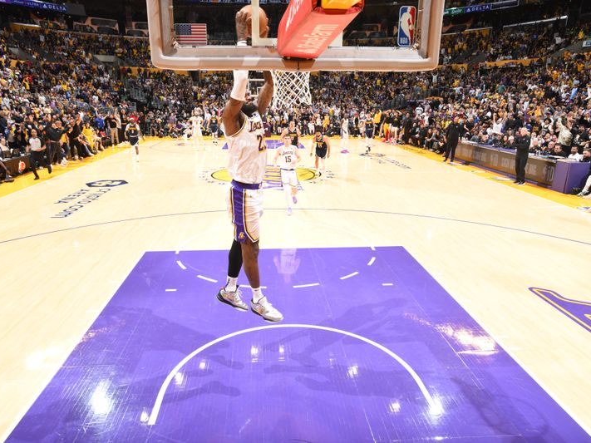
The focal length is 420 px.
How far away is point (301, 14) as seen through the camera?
10.2 ft

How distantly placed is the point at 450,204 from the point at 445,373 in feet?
24.1

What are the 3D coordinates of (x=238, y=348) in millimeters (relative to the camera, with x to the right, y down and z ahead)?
(-621, 1375, 4576)

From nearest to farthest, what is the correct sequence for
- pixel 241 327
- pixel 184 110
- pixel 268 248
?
pixel 241 327, pixel 268 248, pixel 184 110

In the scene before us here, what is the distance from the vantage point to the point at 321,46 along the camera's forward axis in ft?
11.2

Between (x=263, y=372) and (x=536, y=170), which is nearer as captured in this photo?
(x=263, y=372)

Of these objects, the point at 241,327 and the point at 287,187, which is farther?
the point at 287,187

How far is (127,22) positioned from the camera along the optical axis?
1448 inches

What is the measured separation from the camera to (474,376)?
166 inches

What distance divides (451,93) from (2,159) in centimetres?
2529

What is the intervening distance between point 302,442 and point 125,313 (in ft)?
9.62

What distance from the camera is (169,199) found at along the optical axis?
1102 cm

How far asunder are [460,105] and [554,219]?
1770 cm

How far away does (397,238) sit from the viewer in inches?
321

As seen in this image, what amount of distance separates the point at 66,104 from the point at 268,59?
77.2 feet

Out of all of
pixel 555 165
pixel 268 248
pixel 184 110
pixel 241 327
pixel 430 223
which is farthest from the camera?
pixel 184 110

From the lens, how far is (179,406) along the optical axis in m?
3.73

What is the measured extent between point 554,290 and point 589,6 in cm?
3000

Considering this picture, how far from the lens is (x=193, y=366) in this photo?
14.0ft

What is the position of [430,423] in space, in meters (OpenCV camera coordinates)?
(1.13, 1.69, 3.59)

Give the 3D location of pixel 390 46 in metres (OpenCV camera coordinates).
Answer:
(0.89, -1.66, 4.04)

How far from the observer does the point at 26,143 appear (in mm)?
14745

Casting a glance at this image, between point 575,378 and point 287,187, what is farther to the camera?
point 287,187
